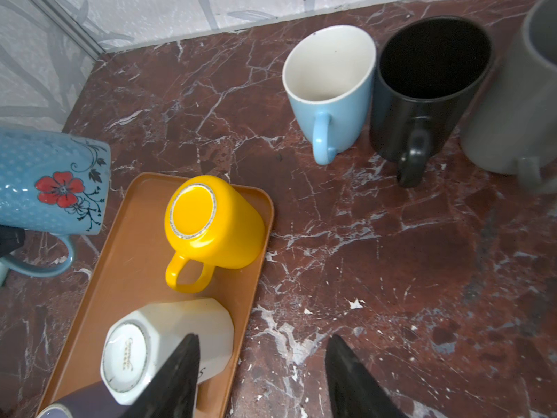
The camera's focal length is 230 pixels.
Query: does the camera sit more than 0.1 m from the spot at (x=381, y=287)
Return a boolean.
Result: True
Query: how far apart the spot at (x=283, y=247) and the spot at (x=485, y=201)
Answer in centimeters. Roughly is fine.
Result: 21 cm.
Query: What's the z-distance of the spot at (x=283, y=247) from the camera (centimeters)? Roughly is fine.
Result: 29 cm.
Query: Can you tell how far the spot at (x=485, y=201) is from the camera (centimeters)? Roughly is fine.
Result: 25 cm.
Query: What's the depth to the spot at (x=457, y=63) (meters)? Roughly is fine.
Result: 0.23 m.
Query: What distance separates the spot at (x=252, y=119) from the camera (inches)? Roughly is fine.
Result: 14 in.
